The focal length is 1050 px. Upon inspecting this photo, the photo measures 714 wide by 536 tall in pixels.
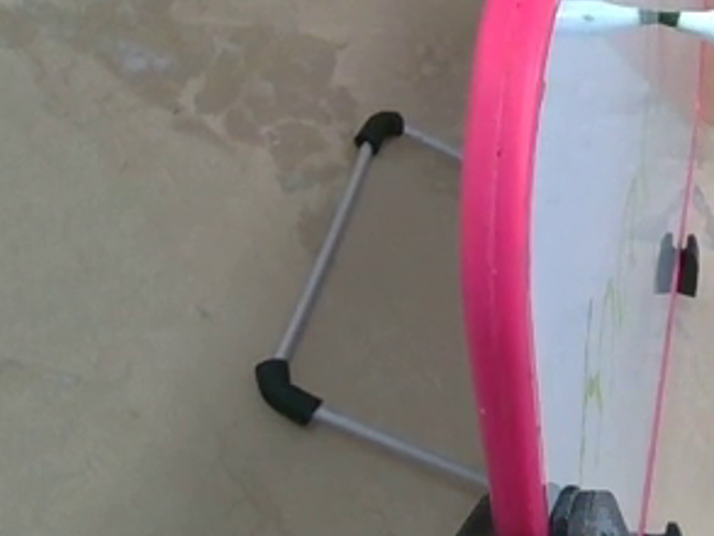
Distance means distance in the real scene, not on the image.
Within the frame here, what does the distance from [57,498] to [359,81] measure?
0.751ft

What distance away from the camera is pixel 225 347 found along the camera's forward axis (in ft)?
1.222

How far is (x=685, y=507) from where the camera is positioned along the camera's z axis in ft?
1.408

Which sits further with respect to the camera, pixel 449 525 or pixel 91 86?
pixel 91 86

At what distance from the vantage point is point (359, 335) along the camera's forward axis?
40.1 centimetres

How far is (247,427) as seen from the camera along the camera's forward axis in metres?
0.360

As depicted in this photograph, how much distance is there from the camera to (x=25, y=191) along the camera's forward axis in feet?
1.223

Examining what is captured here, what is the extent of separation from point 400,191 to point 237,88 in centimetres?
7.5

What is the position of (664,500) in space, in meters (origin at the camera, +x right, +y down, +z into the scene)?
(0.130, 0.099, 0.427)

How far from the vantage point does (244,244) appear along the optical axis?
40.0 cm

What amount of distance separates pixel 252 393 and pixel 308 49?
170 millimetres

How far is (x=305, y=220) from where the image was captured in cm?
41.9

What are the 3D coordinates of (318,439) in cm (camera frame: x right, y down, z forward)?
(-1.2, 5.9, 36.9)

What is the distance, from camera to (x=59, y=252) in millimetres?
365

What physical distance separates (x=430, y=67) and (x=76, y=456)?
256mm

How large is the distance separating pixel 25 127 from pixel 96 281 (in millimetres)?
60

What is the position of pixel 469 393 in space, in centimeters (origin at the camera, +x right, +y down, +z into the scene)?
(4.4, 4.9, 41.0)

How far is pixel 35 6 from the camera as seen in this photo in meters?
0.415

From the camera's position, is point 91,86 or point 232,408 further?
point 91,86

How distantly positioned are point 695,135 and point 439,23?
0.166m
